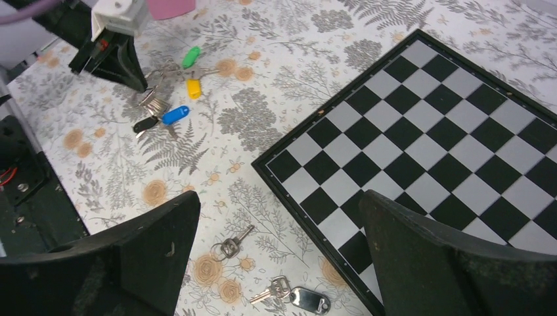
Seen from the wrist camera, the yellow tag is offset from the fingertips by 15 cm to the left.
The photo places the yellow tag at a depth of 49 cm.
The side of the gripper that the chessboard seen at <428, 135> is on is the right.
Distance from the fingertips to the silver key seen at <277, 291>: 24 cm.
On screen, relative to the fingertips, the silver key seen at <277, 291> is lower.
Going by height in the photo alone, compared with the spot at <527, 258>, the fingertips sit higher.
